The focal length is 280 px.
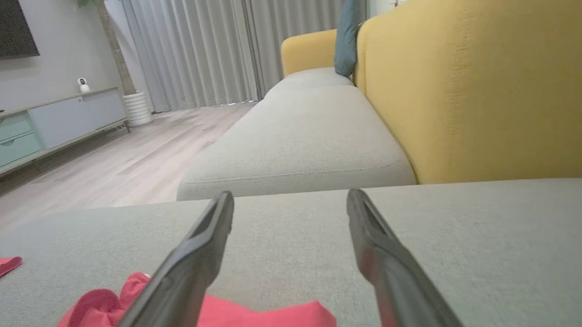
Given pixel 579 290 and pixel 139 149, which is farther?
pixel 139 149

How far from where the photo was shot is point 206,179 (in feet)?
2.129

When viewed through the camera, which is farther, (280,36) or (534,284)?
(280,36)

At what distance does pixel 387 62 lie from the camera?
0.915 m

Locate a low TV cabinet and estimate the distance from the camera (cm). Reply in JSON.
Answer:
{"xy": [17, 130], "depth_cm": 189.2}

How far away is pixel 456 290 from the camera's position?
0.225 metres

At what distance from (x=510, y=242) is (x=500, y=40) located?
31.7 centimetres

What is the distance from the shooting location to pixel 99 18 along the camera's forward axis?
3152mm

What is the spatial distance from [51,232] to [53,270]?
0.150 meters

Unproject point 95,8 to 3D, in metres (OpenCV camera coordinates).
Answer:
(-2.186, -1.738, 3.112)

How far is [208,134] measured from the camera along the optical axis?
2.448m

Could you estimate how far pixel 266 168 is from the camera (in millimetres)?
633

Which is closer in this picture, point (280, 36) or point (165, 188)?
point (165, 188)

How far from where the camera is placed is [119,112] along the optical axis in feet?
9.514

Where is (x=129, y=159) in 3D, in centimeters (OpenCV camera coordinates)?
(-122.0, -3.2, 209.3)

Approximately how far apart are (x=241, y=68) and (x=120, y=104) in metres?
1.519

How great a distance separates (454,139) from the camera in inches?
19.64

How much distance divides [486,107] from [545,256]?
28.7 cm
